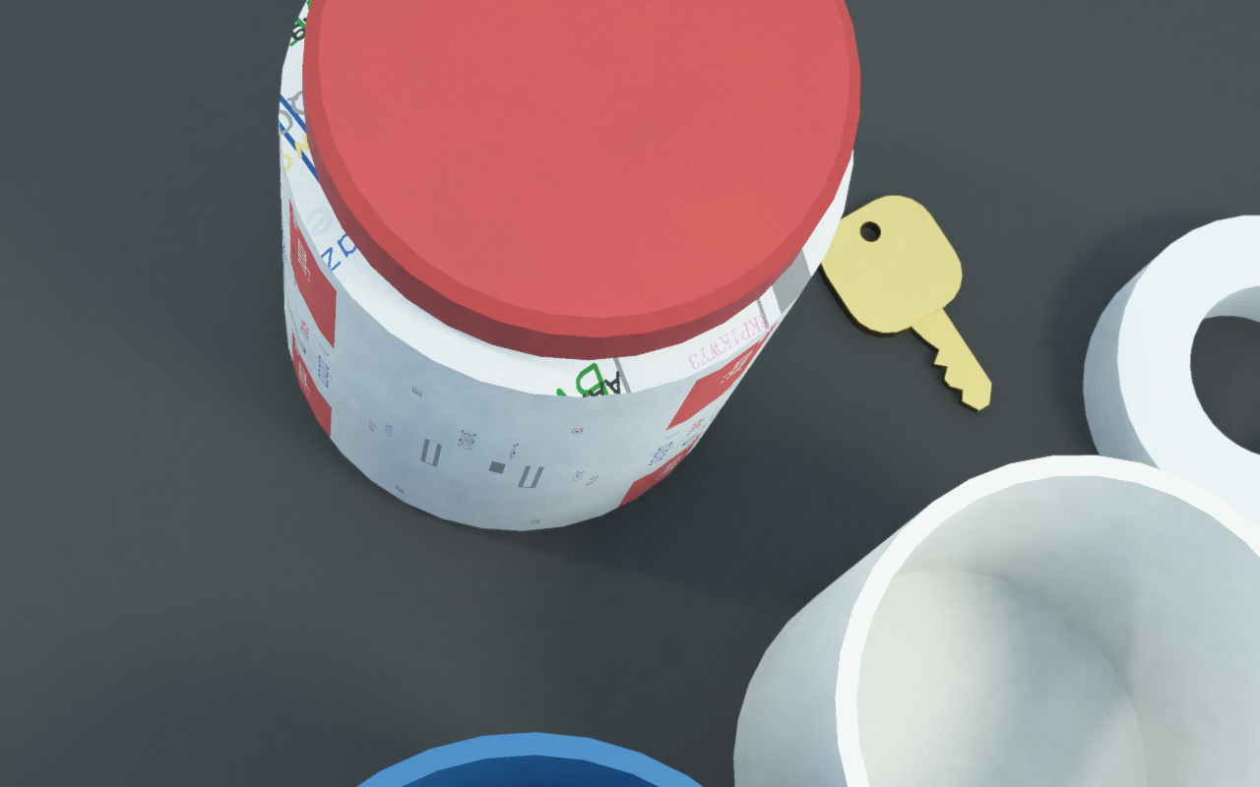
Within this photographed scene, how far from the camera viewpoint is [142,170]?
1.360 feet

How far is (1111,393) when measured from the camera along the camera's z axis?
41.3 cm

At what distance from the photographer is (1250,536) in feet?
1.112

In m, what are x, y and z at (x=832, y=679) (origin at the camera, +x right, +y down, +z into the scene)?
(0.029, 0.040, 0.329)

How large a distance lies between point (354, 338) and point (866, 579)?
0.080 m

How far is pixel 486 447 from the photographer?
34.5 cm

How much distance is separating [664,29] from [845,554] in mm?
136

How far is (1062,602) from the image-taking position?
0.408m

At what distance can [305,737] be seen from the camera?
393mm

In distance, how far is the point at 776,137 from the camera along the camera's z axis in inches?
12.00

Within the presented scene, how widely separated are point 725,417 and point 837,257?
0.036 meters

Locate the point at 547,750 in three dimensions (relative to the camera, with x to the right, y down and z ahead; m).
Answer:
(-0.011, 0.047, 0.310)

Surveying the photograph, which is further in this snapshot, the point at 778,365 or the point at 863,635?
the point at 778,365

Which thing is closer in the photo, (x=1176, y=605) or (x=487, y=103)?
(x=487, y=103)

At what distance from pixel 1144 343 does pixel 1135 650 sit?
5.5 centimetres

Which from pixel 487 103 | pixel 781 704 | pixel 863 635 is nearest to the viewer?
pixel 487 103

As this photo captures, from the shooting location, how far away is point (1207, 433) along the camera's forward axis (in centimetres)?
40.8
